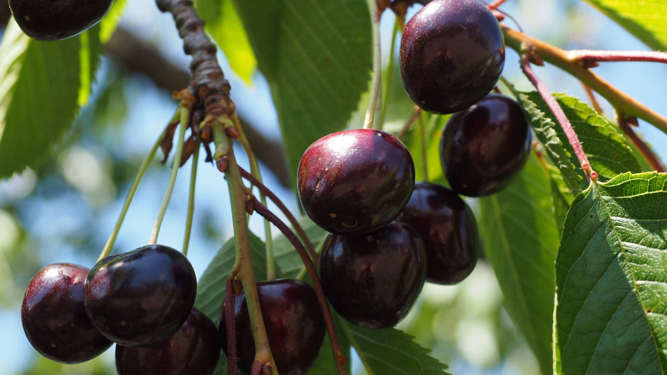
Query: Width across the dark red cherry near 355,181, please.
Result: roughly 0.024 metres
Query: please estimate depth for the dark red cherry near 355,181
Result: roughly 0.170 metres
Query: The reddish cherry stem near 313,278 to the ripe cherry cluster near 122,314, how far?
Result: roughly 0.042 metres
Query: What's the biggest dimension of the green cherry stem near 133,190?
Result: roughly 0.041 metres
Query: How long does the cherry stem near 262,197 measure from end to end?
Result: roughly 0.041 metres
